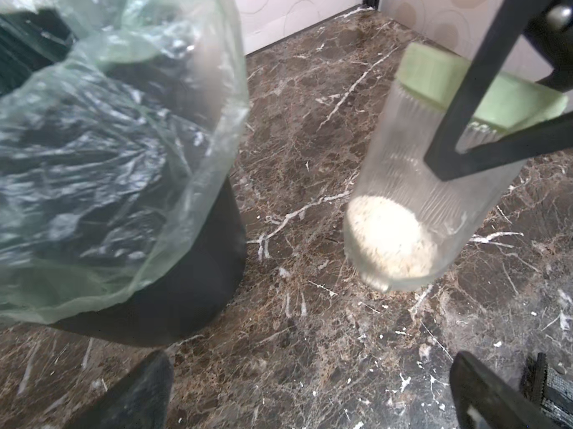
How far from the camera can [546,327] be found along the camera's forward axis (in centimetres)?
27.5

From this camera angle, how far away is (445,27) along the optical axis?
0.571 metres

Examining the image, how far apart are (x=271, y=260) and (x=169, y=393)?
237 mm

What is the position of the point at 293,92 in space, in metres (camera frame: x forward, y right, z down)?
(0.481, 0.013, -0.198)

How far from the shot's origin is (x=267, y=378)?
27.2 centimetres

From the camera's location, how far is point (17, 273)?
9.5 centimetres

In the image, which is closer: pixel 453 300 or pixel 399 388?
pixel 399 388

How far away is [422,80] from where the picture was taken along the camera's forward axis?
126 millimetres

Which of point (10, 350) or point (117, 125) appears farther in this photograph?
point (10, 350)

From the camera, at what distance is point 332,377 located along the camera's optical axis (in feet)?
0.880

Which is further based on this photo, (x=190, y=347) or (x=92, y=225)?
(x=190, y=347)

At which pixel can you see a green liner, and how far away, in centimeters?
(86, 175), 9.5 centimeters

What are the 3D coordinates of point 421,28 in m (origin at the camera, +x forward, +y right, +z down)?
(0.616, 0.314, -0.405)

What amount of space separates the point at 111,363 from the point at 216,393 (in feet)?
0.353

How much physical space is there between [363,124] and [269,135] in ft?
0.491

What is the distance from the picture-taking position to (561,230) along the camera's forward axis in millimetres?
326

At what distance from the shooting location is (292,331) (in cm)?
29.1

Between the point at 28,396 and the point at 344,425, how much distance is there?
28.8 centimetres
